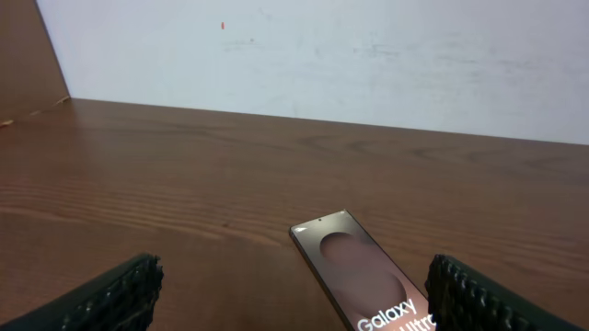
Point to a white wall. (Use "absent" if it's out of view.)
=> [322, 55]
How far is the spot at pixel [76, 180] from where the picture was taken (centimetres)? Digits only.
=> 39.8
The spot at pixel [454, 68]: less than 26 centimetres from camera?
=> No.
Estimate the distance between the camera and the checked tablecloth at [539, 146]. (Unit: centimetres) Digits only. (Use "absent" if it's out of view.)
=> absent
